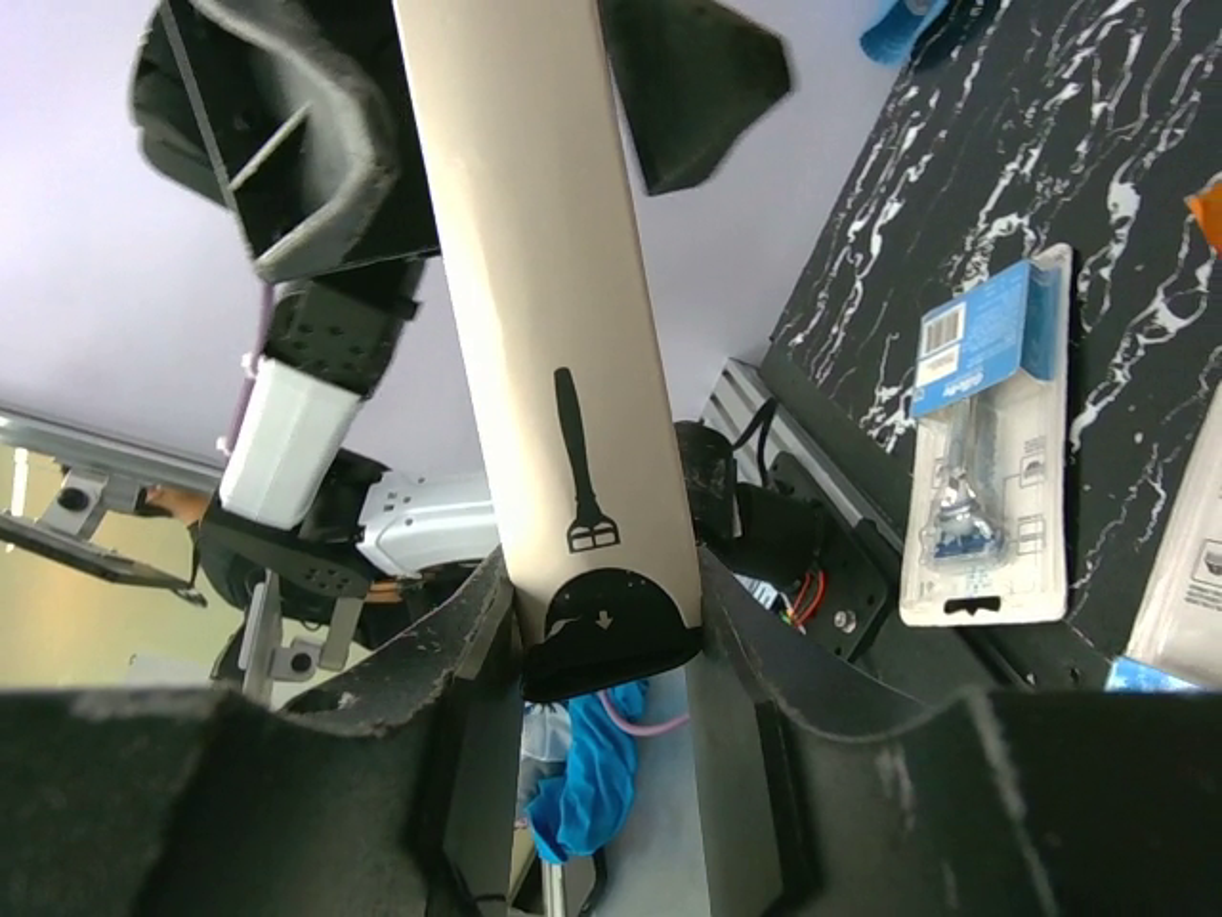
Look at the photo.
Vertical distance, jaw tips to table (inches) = 9.6
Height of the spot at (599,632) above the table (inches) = 9.8
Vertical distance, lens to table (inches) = 11.3
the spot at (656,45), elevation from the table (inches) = 10.1
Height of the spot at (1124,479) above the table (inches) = 0.0
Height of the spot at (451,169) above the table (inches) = 11.6
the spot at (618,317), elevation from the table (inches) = 10.3
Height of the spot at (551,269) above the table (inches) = 10.8
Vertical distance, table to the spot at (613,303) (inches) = 10.4
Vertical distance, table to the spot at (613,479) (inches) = 10.0
